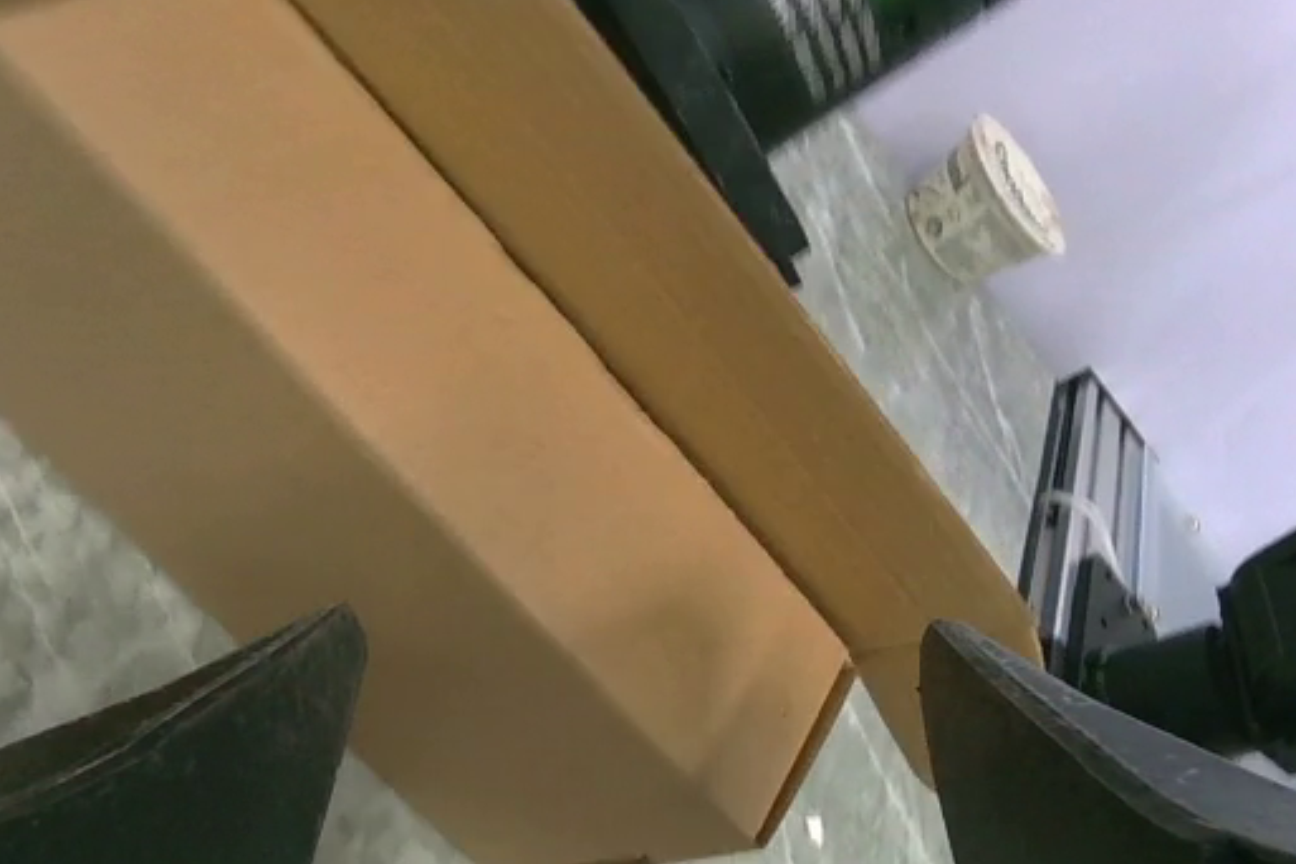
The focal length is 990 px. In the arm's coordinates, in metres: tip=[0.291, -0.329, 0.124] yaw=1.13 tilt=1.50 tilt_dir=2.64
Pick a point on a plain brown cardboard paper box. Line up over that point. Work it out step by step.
Plain brown cardboard paper box: at (198, 269)
Where the gripper would land: (566, 677)
Gap right in the picture ~ -0.072 m
Gap up in the picture ~ 0.040 m
Picture right, in the arm's axes = (cos(yaw), sin(yaw)) = (cos(1.13), sin(1.13)) = (0.427, 0.904)
Picture up, in the arm's axes = (-sin(yaw), cos(yaw)) = (-0.904, 0.427)
Move = gap right * picture right + gap up * picture up = -0.072 * (0.427, 0.904) + 0.040 * (-0.904, 0.427) = (-0.067, -0.048) m
Target = tip + move = (0.291, -0.329) + (-0.067, -0.048) = (0.224, -0.377) m
Distance to move = sqrt((-0.067)**2 + (-0.048)**2) = 0.082 m
Lined up already (within 0.02 m)? 0.082 >= 0.02, so no
